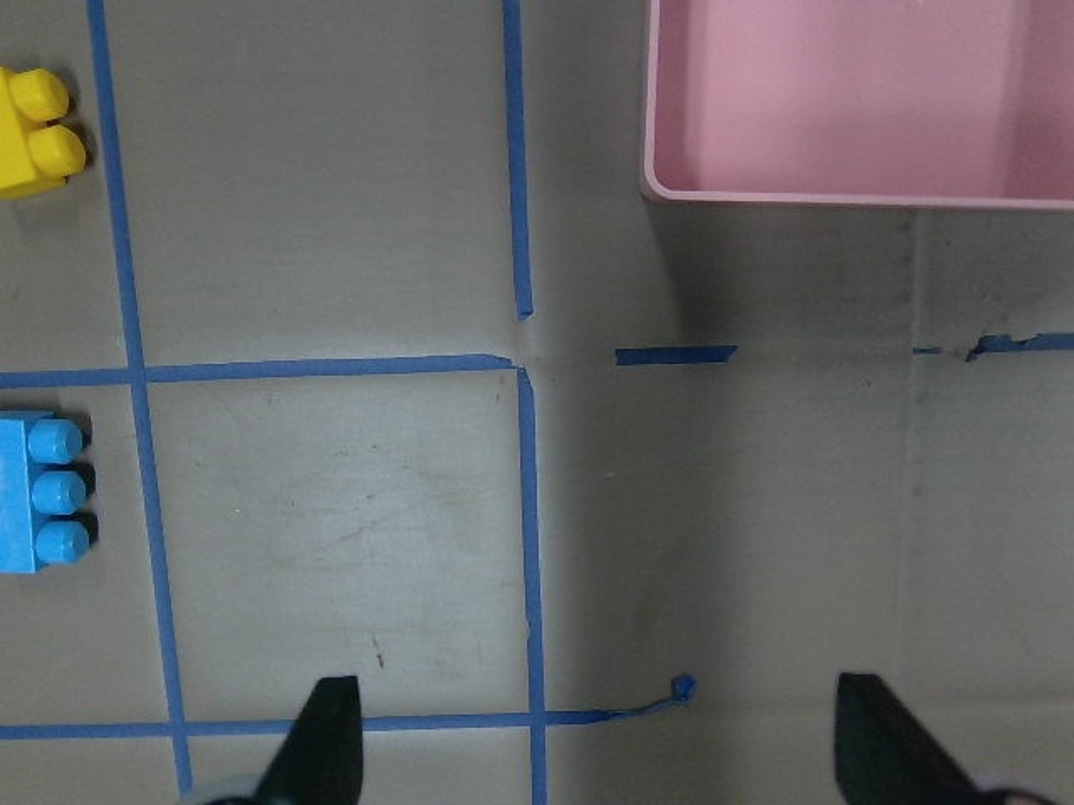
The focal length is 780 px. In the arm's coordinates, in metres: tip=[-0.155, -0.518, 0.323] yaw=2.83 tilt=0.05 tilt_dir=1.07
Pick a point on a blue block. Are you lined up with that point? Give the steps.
Blue block: pixel (42, 493)
Spot straight below the gripper: (566, 414)
Error right in the picture ≈ -0.319 m
Error up in the picture ≈ -0.041 m
Picture right, in the arm's axes = (cos(yaw), sin(yaw)) = (cos(2.83), sin(2.83)) = (-0.952, 0.307)
Picture up, in the arm's axes = (-sin(yaw), cos(yaw)) = (-0.307, -0.952)
Move = error right × picture right + error up × picture up = -0.319 × (-0.952, 0.307) + (-0.041) × (-0.307, -0.952) = (0.316, -0.059) m
Target = tip + move = (-0.155, -0.518) + (0.316, -0.059) = (0.161, -0.577) m
Distance to move = √(0.316² + (-0.059)²) = 0.321 m
Lined up (within 0.02 m)? 0.321 ≥ 0.02, so no
